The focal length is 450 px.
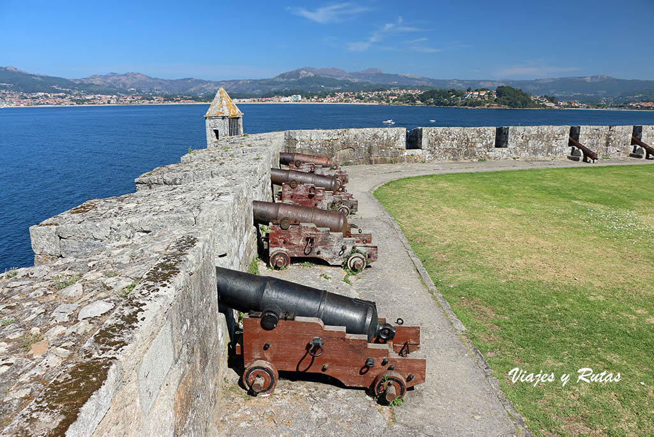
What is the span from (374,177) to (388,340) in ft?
33.5

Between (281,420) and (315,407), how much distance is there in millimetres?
315

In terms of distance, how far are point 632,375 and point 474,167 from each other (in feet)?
41.8

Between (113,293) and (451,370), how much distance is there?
3.10m

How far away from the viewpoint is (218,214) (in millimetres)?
3768

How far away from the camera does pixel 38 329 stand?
192 cm

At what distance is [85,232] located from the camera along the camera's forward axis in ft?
11.3

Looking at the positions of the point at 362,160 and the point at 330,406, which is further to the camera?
the point at 362,160

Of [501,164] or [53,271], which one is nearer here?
[53,271]

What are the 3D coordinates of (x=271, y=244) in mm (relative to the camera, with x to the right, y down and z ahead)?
(-795, 363, 6391)

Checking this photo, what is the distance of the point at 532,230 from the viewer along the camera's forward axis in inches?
335

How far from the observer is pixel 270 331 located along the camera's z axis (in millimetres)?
3602

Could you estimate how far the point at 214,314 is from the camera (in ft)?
11.2

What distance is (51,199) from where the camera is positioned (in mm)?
24750

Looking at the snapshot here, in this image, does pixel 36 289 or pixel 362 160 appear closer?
pixel 36 289

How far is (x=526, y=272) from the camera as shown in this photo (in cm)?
646

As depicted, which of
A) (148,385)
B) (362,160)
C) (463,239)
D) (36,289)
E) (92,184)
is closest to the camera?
(148,385)

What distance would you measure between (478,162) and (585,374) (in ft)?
45.8

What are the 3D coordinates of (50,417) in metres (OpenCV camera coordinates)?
(-0.86, 0.62, 1.40)

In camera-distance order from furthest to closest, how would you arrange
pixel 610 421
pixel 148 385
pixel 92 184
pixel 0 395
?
1. pixel 92 184
2. pixel 610 421
3. pixel 148 385
4. pixel 0 395

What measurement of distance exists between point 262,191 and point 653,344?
18.1 feet

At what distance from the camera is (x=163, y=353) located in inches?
85.0

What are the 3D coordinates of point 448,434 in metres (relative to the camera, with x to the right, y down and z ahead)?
(0.90, 1.60, 3.34)
